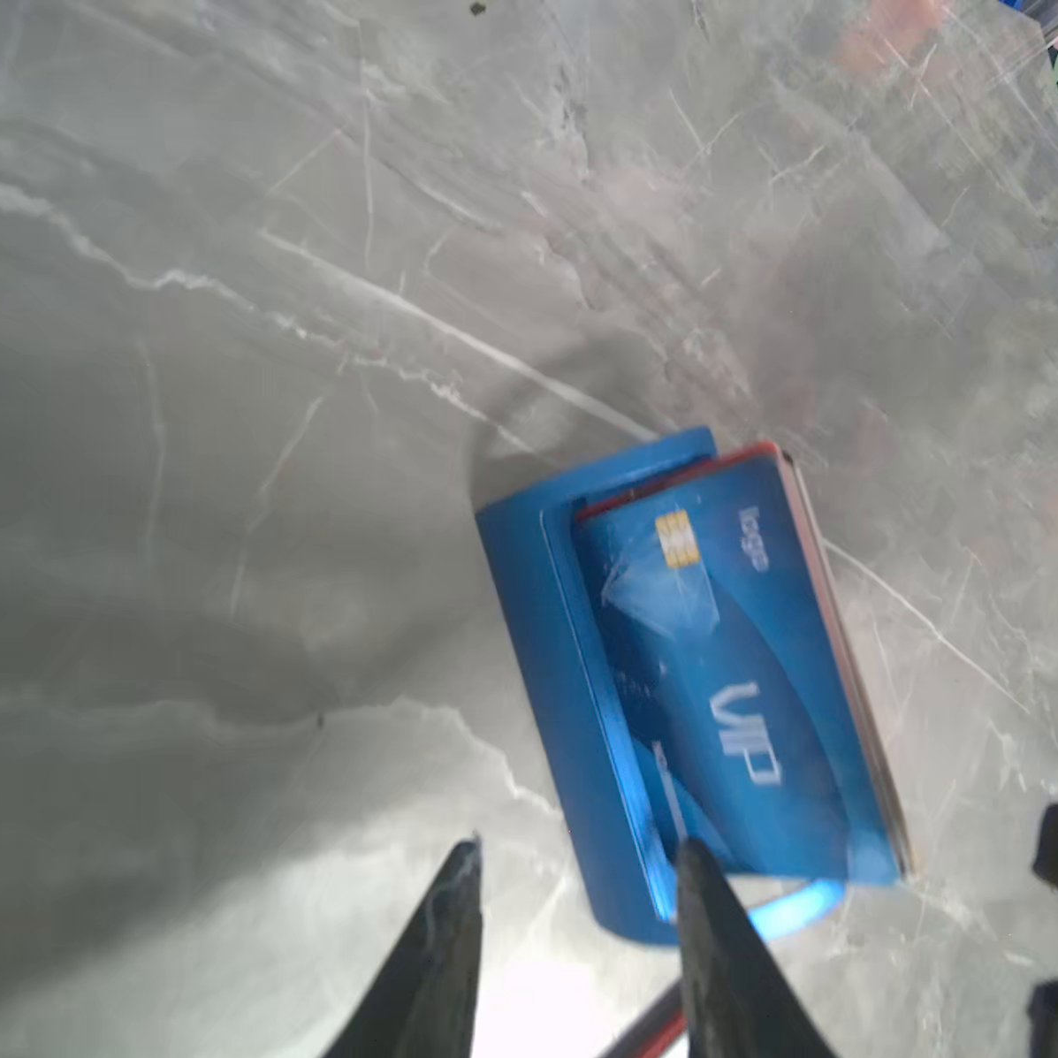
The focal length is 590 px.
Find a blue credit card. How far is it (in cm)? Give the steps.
Pixel: (702, 561)
Edges: (675, 481), (795, 876)
Span in pixels = √((795 − 675)² + (876 − 481)²) = 413 px
Actual span ≈ 8.3 cm
Depth = focal length × actual span ÷ span in pixels = 590 × 8.3 ÷ 413 = 11.9 cm
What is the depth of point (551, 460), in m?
0.163
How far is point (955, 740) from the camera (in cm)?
24.2
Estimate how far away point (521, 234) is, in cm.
16.9
